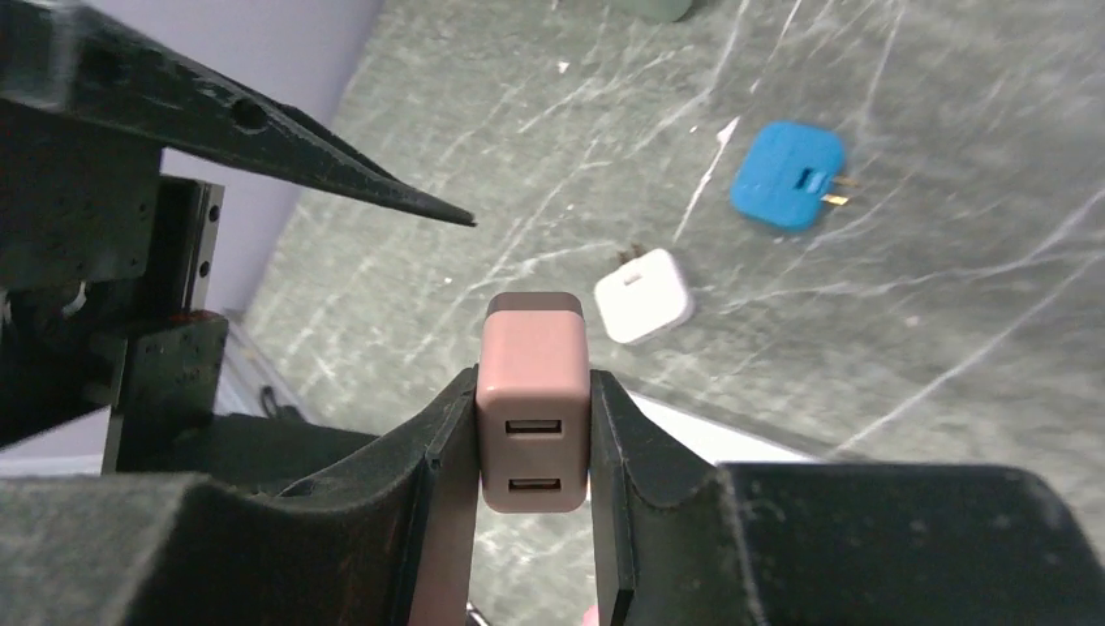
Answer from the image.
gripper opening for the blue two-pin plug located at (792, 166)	6cm
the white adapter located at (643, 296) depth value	40cm
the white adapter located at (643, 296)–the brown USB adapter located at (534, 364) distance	28cm
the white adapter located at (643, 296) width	7cm
